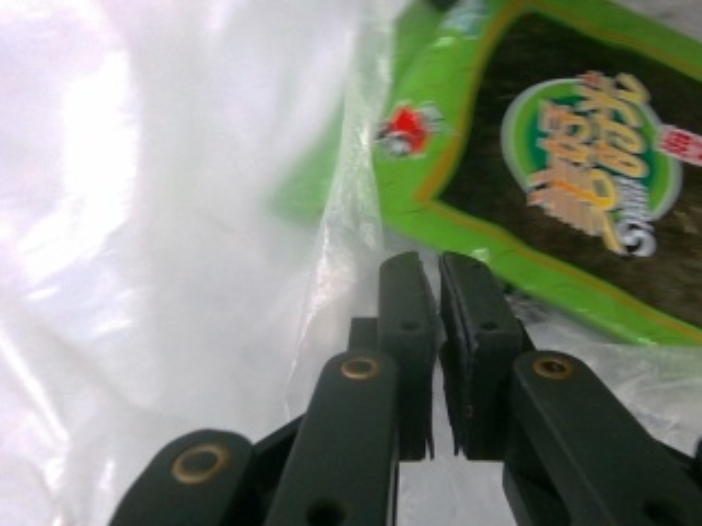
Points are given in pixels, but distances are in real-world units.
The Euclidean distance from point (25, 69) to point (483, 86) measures 13.9 centimeters.
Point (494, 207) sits 13.7 centimeters from the camera.
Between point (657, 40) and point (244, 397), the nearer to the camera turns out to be point (244, 397).
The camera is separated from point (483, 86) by 14.4 centimeters.
